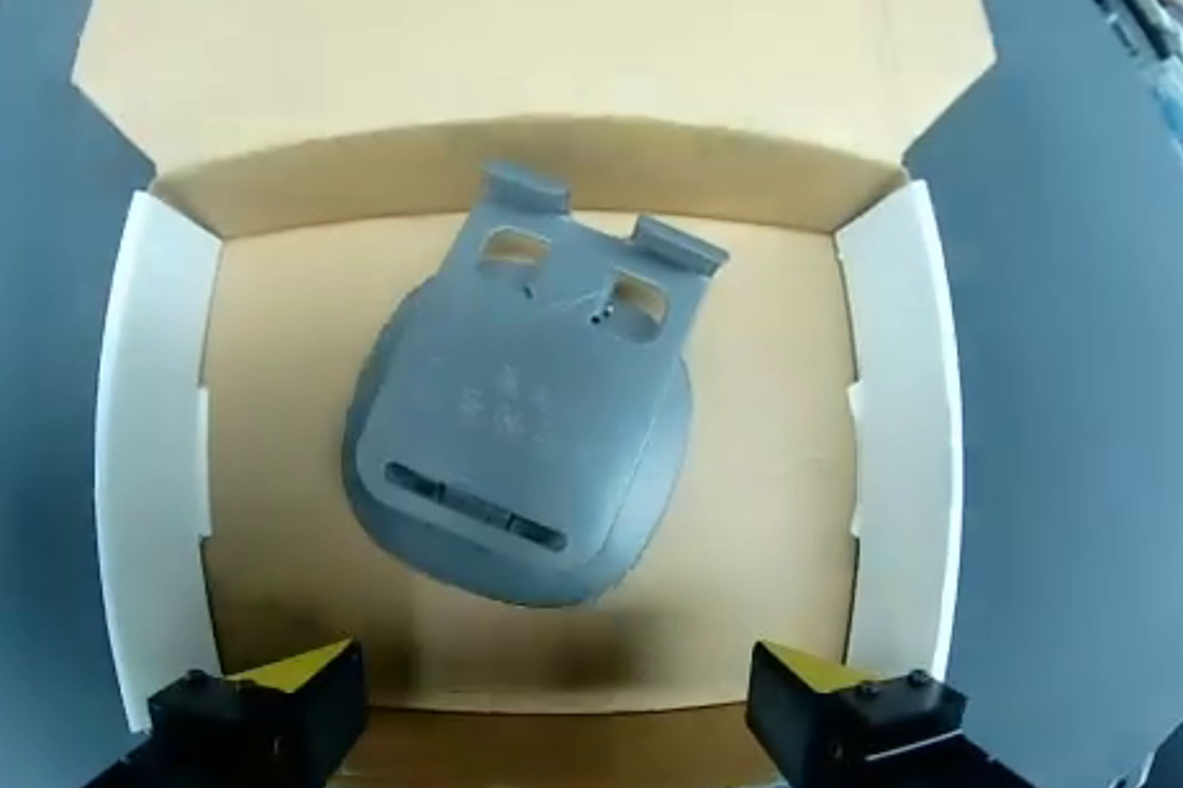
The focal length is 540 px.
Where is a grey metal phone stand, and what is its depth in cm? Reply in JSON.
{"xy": [522, 435], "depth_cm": 11.6}
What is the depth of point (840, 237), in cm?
13.8
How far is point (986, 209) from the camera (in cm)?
14.2
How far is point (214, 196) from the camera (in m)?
0.114
